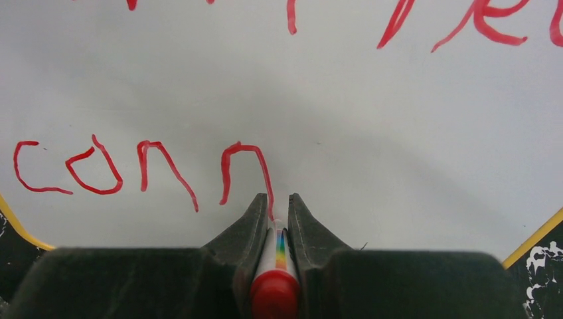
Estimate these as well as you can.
Q1. Point (481, 207) — depth?
A1. around 6.5 in

Q2. Point (395, 28) — depth?
A2. around 4.3 in

Q3. Point (181, 182) — depth?
A3. around 6.6 in

Q4. Point (132, 227) — depth?
A4. around 7.7 in

Q5. Point (392, 135) — depth?
A5. around 5.5 in

Q6. Point (168, 135) — depth?
A6. around 5.8 in

Q7. Report the depth value at point (442, 203).
A7. around 6.5 in

Q8. How far does point (181, 182) sit from point (442, 203)?
A8. around 6.0 in

